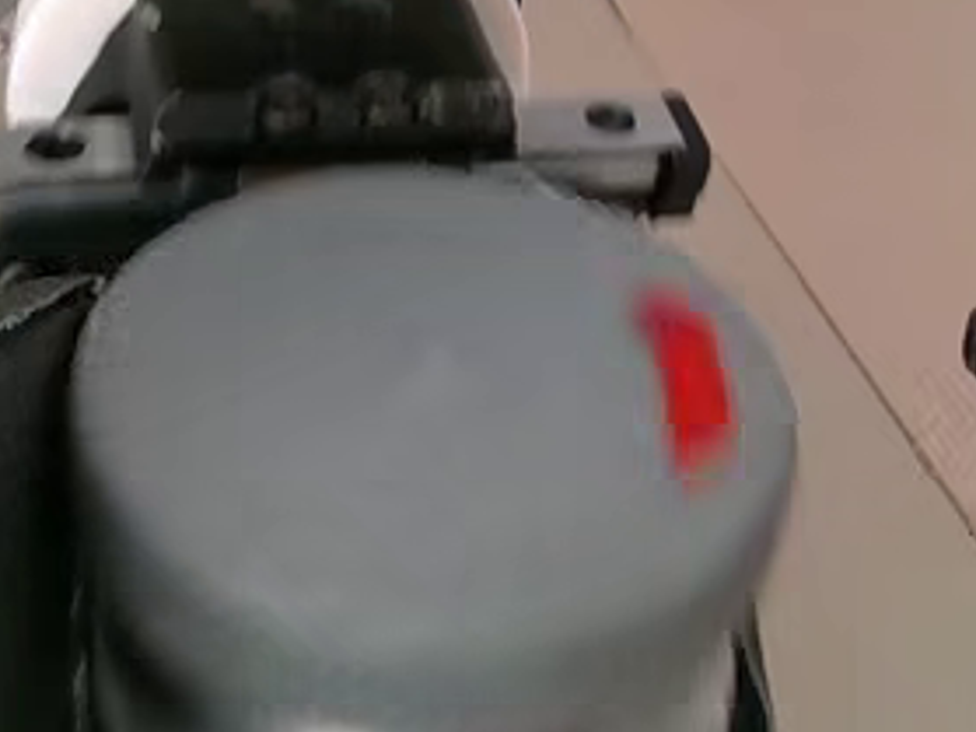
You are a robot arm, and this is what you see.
Operator: What's the camera depth reading for the grey lid?
Robot: 82 mm
Operator: Does the grey lid measure less than 30 mm from side to side? Return a boolean.
Robot: False
